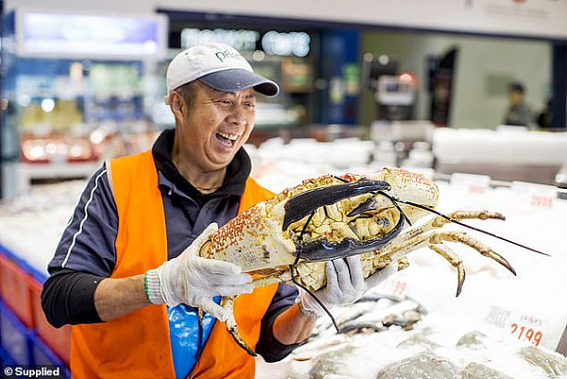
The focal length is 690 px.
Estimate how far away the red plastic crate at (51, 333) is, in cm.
298.8
